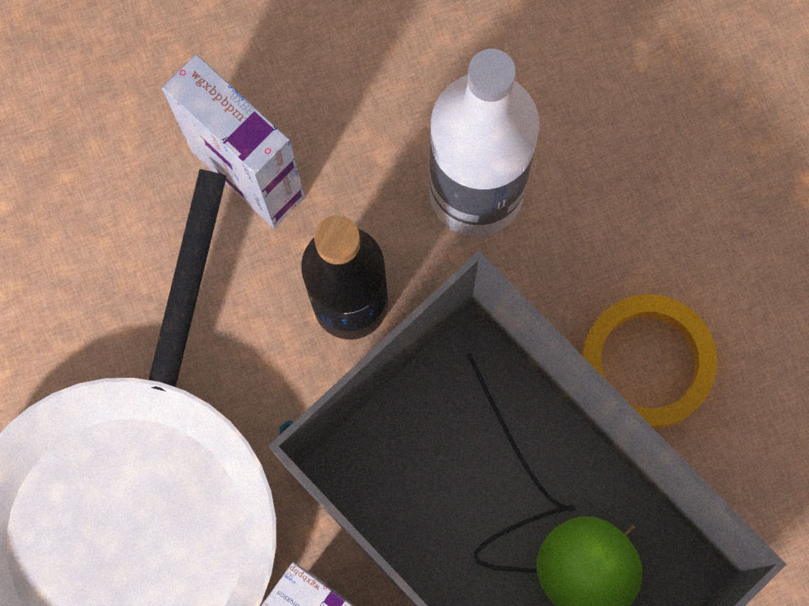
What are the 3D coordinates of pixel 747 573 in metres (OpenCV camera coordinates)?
(0.248, 0.196, 1.244)

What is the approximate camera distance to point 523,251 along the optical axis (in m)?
1.379

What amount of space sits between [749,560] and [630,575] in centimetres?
8.7

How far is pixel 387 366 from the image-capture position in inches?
50.34

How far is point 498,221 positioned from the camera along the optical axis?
1.345 metres

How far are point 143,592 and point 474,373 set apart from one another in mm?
307

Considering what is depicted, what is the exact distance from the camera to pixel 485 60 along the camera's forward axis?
3.590 feet

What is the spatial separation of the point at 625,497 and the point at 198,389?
34.5cm

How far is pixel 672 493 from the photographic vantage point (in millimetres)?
1279

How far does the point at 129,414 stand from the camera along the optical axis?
134.7 cm

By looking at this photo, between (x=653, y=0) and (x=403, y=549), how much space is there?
0.493m

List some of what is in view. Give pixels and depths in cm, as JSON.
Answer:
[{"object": "bottle", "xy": [482, 146], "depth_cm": 117.2}, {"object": "box", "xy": [235, 140], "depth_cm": 122.2}]

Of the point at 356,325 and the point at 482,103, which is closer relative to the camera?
the point at 482,103

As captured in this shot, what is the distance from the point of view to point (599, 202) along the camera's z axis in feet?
4.546

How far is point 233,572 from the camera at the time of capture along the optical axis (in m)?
1.328

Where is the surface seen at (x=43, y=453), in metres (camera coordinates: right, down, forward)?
(-0.282, 0.118, 1.346)

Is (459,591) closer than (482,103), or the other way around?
(482,103)

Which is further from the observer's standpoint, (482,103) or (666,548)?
(666,548)
